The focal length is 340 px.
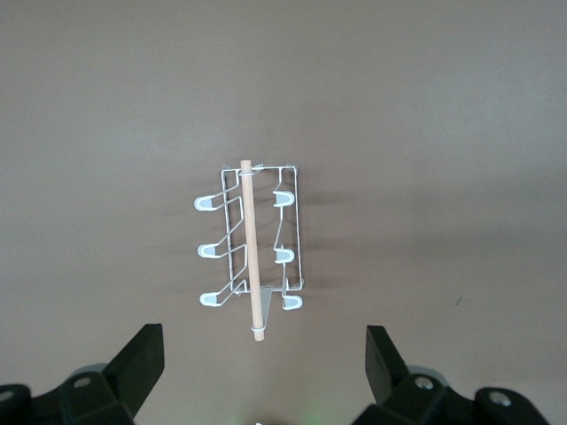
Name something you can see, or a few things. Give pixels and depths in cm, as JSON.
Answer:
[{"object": "pale wooden rod", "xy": [252, 256], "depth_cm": 45.7}]

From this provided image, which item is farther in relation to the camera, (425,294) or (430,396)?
(425,294)

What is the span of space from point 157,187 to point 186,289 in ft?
0.66

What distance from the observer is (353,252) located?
0.64 meters

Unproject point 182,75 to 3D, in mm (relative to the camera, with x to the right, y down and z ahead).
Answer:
(-179, -244, 593)

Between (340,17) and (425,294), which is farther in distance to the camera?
(425,294)

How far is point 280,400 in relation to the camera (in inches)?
27.10

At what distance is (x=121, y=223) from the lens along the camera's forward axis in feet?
2.09

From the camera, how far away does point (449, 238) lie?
0.63 metres

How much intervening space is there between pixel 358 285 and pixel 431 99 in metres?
0.35

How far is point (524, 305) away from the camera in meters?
0.64

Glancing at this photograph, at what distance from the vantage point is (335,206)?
622 mm

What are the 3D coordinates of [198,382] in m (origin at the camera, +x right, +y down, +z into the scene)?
(-0.176, 0.336, 0.687)

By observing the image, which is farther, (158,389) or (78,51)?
(158,389)

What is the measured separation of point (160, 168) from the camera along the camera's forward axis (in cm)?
61.9

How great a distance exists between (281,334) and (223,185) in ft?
1.00

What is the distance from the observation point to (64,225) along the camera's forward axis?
2.100 feet

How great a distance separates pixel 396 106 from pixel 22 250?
74.2cm
